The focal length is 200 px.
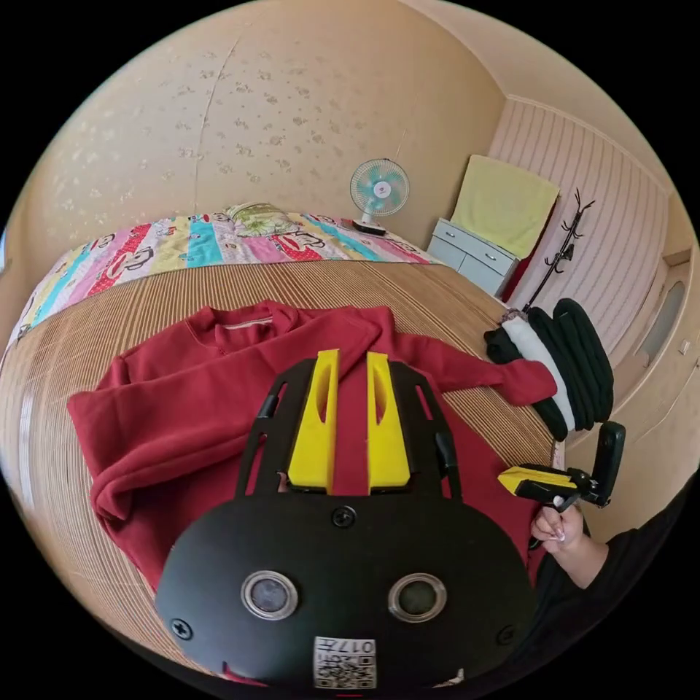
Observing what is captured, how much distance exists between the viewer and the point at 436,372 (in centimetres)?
46.9

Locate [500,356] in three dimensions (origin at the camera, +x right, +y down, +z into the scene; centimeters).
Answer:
(53.0, -0.2, 62.7)

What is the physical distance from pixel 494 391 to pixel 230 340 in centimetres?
71.5

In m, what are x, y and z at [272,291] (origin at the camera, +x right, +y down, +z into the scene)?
(-0.250, -0.205, 0.588)

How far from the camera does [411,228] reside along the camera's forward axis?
2.248m

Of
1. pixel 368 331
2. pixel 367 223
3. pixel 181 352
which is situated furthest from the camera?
pixel 367 223

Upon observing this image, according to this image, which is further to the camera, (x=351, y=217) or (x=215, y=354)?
(x=351, y=217)

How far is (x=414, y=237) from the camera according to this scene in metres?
2.376

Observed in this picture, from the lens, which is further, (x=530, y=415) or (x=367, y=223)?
(x=367, y=223)

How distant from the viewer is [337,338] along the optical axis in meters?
0.451

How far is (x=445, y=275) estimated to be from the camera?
1.213 metres

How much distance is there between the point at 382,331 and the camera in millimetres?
472

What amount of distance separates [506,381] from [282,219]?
1.410m

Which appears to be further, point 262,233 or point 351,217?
point 351,217

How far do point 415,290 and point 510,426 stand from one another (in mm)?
680

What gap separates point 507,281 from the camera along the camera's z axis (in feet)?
6.607

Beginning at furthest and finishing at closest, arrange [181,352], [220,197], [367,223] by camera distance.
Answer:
[367,223], [220,197], [181,352]

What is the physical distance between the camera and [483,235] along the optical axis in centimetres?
204.5

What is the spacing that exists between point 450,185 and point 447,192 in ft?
0.391

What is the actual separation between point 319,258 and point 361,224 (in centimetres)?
100.9

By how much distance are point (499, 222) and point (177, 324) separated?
3.108 m

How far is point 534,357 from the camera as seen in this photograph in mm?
554

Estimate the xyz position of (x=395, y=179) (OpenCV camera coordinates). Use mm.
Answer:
(341, -1433, 1258)
